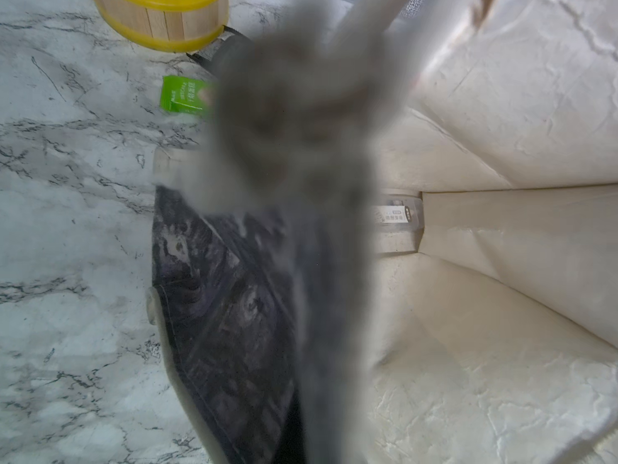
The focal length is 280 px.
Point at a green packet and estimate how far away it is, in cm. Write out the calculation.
Position in the image: (181, 99)
Opposite edges: (182, 112), (186, 77)
Size in the image = √((186 − 182)² + (112 − 77)²) = 35 px
True size ≈ 4.2 cm
Depth = focal length × true size ÷ size in the image = 280 × 4.2 ÷ 35 = 33.6 cm
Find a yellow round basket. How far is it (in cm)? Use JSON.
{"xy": [172, 23], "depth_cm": 32.1}
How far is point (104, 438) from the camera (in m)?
0.225
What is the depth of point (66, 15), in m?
0.323
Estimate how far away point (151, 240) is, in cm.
27.9
